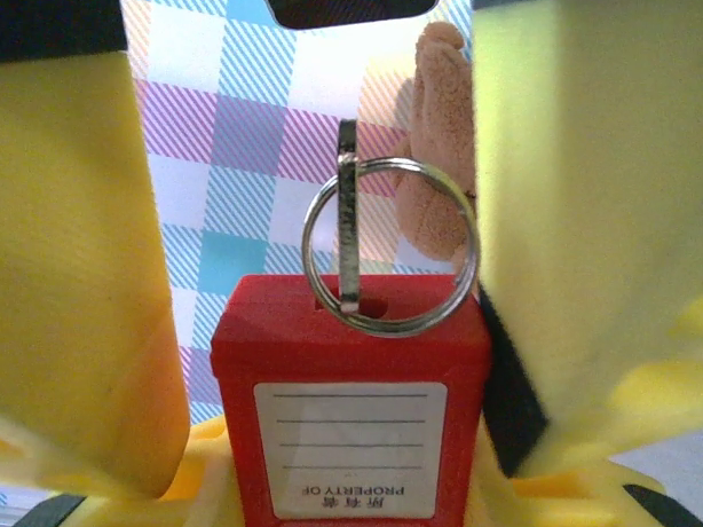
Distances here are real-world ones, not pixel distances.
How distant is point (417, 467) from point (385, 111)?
55.3 cm

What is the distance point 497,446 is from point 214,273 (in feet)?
1.953

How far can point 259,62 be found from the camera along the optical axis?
0.554 m

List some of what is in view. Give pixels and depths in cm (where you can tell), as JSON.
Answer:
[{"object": "small silvery key", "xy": [347, 215]}, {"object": "red padlock", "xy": [352, 393], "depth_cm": 6.0}, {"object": "wire ring", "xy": [445, 306]}]

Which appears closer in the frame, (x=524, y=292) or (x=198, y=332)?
(x=524, y=292)

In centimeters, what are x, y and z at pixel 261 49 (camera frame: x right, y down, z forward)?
(-11.0, -26.2, 55.1)

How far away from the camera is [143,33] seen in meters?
0.544

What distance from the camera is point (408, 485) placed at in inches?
2.56

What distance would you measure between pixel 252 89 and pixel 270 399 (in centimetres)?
56.5

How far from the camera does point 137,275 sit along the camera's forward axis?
62 mm

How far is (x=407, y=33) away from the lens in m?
0.547

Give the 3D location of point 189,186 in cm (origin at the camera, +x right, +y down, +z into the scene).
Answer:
(-21.3, -10.2, 59.1)

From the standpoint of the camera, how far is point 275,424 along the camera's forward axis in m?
0.063

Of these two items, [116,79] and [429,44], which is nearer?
[116,79]

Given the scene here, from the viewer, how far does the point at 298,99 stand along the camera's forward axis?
56.5 centimetres

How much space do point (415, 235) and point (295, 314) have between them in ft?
1.438

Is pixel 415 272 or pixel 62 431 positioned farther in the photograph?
pixel 415 272

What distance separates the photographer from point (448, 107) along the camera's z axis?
1.183ft
